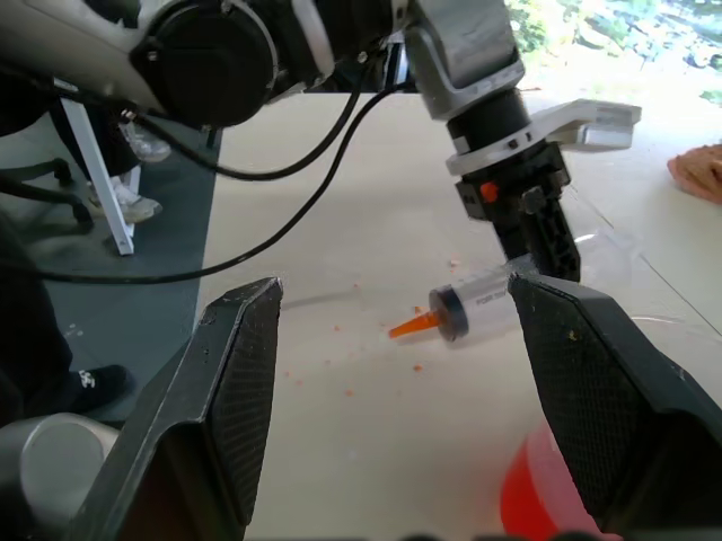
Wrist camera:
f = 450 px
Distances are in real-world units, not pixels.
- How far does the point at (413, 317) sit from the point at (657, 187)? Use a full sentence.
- A string stretched from the point at (657, 187) to the point at (413, 317) would measure 0.381 metres.
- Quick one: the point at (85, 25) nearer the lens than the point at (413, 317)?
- Yes.
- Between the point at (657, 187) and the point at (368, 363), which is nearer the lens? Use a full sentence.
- In the depth comparison of the point at (368, 363) and the point at (657, 187), the closer one is the point at (368, 363).
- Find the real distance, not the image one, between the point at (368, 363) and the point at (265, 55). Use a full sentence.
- Taking depth into account, the point at (368, 363) and the point at (265, 55) are 0.182 metres apart.
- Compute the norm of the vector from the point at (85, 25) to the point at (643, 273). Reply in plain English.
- Straight-line distance, the point at (85, 25) to the point at (643, 273): 0.421 metres.
